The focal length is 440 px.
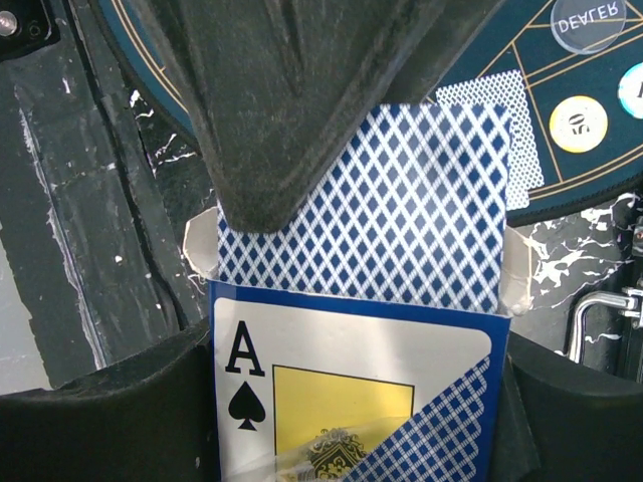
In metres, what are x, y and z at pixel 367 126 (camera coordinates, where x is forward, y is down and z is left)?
(0.084, -0.022, -0.009)

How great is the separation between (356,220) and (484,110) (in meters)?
0.032

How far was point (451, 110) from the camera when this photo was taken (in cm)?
7.9

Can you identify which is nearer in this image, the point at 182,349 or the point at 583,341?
the point at 182,349

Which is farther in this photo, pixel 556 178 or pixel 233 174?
pixel 556 178

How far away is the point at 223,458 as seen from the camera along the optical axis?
102 mm

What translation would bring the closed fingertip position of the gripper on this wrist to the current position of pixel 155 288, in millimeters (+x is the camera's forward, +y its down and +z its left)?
(226, 20, 148)

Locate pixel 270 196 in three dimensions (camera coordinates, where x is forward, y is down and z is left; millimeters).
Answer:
(86, -9, 10)

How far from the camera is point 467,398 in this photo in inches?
3.27

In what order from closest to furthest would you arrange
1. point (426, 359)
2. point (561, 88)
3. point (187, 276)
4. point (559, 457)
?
point (559, 457)
point (426, 359)
point (561, 88)
point (187, 276)

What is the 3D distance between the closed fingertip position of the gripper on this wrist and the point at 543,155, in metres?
0.235

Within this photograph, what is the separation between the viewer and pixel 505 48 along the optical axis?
309mm

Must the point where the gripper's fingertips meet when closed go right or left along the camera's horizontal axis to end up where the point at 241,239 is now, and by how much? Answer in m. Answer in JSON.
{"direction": "left", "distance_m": 0.026}

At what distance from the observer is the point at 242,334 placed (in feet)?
0.316

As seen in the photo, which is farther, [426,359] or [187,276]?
[187,276]

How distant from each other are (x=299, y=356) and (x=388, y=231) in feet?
0.107

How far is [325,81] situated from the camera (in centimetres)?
7.2

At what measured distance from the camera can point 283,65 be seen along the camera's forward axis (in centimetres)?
7.3

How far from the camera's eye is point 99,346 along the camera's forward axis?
0.380 metres

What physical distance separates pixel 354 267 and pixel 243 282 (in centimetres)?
2.5

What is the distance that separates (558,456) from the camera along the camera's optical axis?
6.1cm

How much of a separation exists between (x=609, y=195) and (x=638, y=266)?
0.179 feet

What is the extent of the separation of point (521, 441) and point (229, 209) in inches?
2.78

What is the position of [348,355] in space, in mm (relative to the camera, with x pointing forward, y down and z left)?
(89, 24, -6)

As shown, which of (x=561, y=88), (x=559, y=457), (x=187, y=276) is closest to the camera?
(x=559, y=457)

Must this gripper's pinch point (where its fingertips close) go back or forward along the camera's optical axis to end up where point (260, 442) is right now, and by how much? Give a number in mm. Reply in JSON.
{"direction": "back", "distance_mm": 50}
